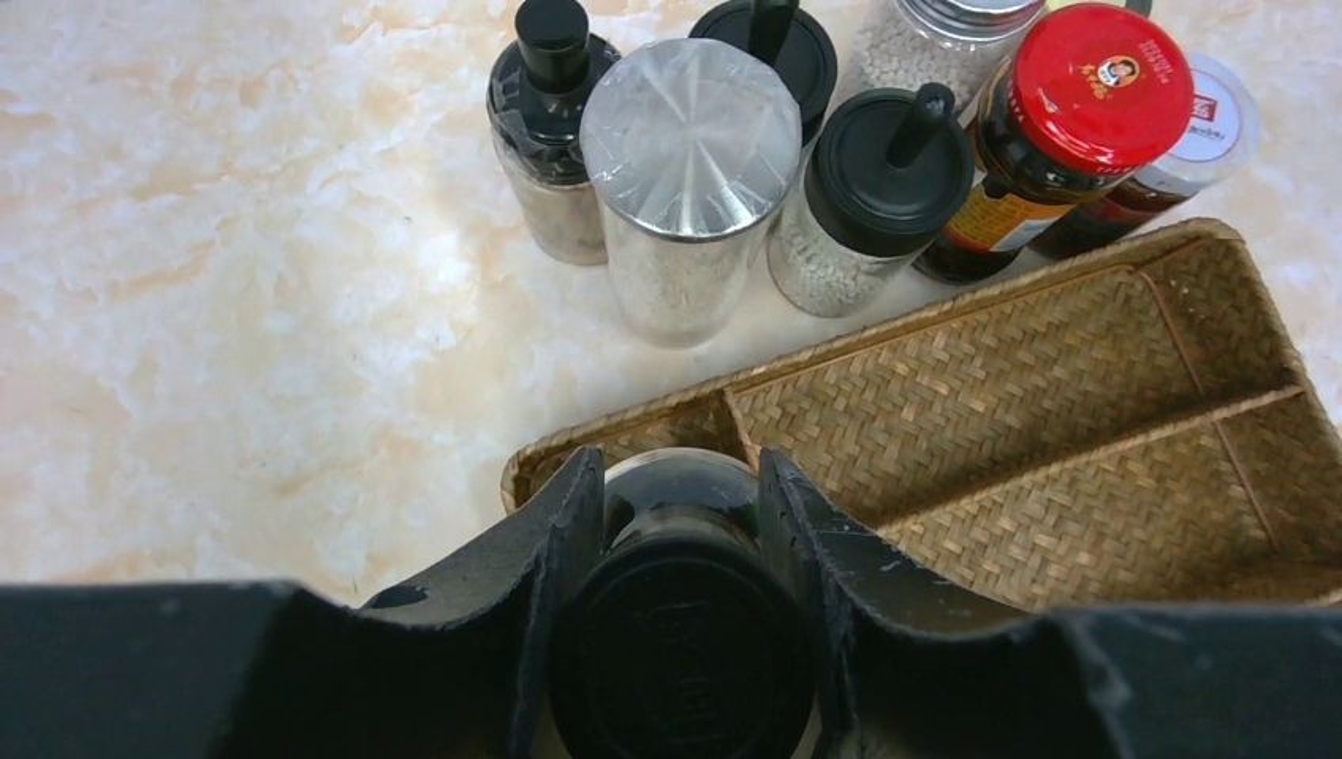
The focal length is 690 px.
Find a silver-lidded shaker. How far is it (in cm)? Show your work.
Position in the image: (689, 141)
Edges: (599, 210), (797, 167)
Apparent size = √((797 - 599)² + (210 - 167)²) = 203 px
Physical size ≈ 6.3 cm
Depth = focal length × physical size / apparent size = 690 × 6.3 / 203 = 21.4 cm
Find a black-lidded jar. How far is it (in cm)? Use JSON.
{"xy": [887, 158], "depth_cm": 26.0}
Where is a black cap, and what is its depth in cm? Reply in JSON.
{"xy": [681, 649], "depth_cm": 8.3}
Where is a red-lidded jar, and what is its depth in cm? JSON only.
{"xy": [1100, 87], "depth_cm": 24.2}
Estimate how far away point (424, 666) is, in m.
0.047
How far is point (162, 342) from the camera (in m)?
0.345
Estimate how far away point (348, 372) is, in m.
0.347
